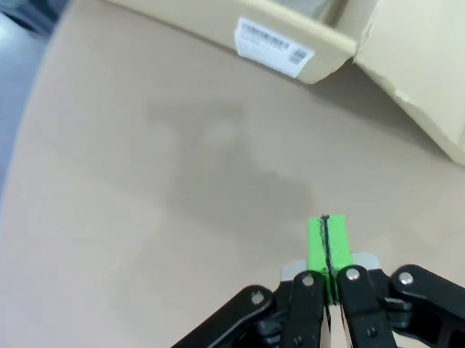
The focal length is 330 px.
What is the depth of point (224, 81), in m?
0.278
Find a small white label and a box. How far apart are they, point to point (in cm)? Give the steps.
Small white label: pixel (262, 45), depth ≈ 20.9 cm
Box: pixel (431, 11), depth ≈ 21.0 cm
Offset in the image plane ≈ 12.6 cm
Depth offset = 21.0 − 20.9 = 0.1 cm
Total distance = √(offset in the image plane² + depth offset²) = √(12.6² + 0.1²) = 12.6 cm
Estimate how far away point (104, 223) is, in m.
0.269
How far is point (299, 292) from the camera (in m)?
0.101
